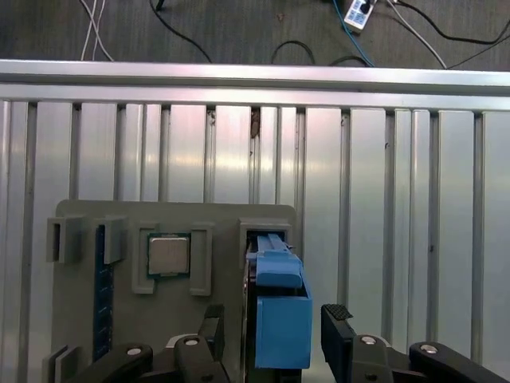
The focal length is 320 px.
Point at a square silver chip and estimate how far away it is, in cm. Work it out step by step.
Location: (169, 250)
Edge pixels: (168, 234), (168, 275)
Size in pixels = 275 - 234 = 41 px
Physical size ≈ 3.3 cm
Distance from the camera = focal length × physical size / size in pixels = 320 × 3.3 / 41 = 25.8 cm
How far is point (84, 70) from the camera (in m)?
0.280
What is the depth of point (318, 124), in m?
0.280
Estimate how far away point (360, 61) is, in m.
1.129
